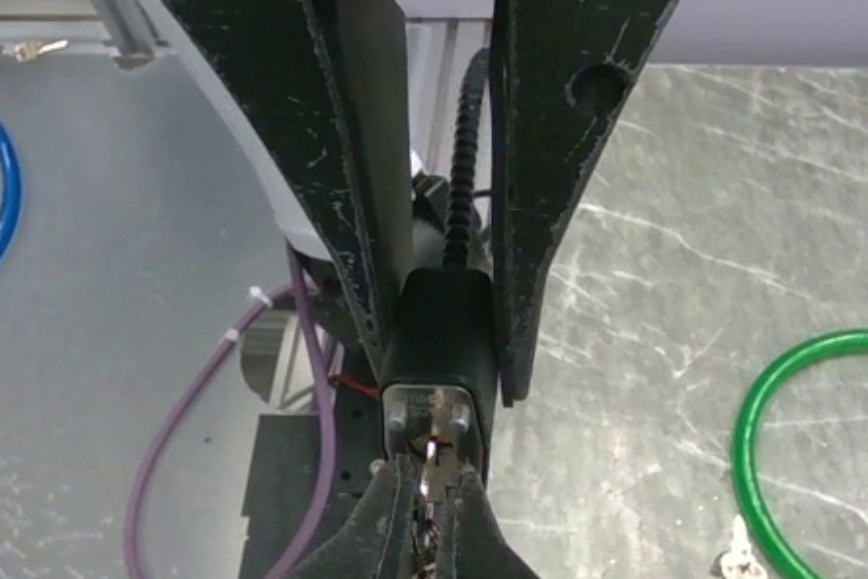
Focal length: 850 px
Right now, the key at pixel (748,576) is 36.1 centimeters from the gripper tips.
